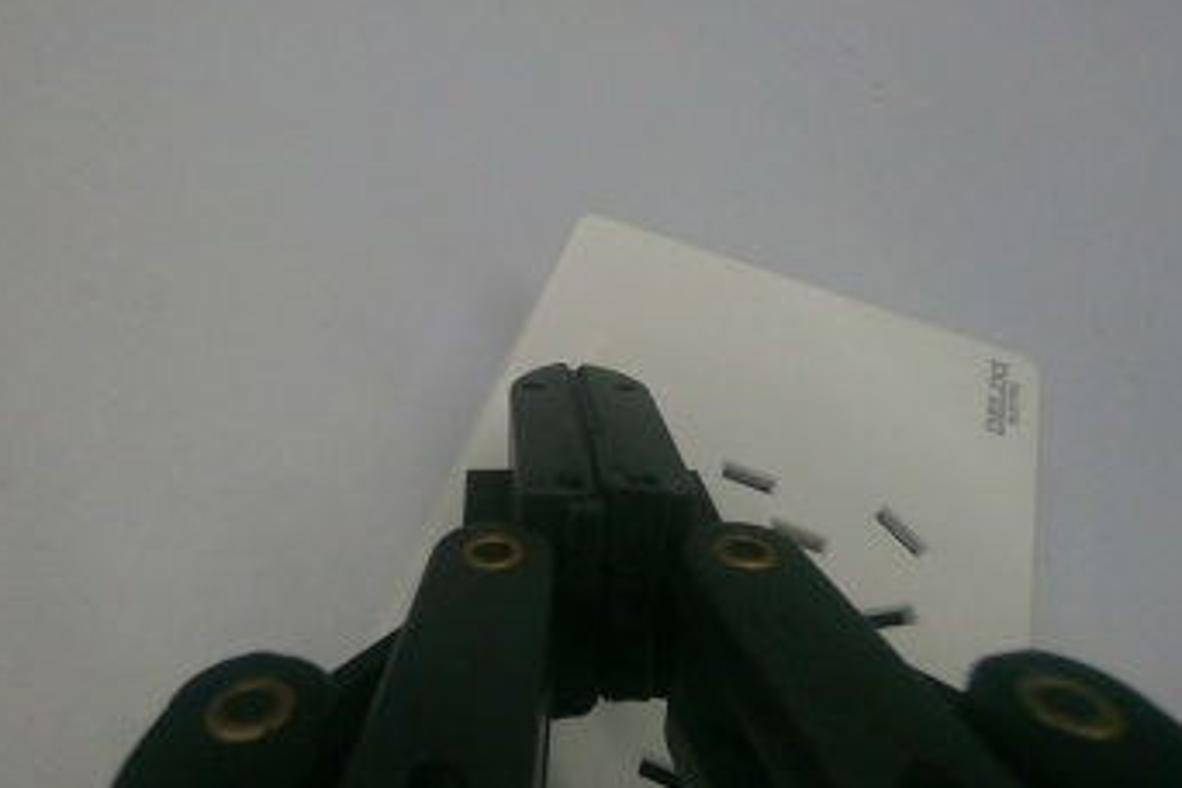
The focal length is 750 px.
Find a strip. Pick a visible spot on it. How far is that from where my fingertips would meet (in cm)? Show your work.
Where the fingertips would meet: at (549, 427), depth ≈ 11.2 cm
Strip: at (827, 399), depth ≈ 12.9 cm
Forward = object depth − fingertip depth = 12.9 − 11.2 = 1.7 cm
Right of the fingertips ≈ 5.0 cm
Down from the fingertips ≈ -0.4 cm
Total distance = √(forward² + right² + down²) = √(1.7² + 5.0² + (-0.4)²) = 5.3 cm
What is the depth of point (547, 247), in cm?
17.5
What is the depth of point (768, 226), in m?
0.182
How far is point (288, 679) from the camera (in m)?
0.060
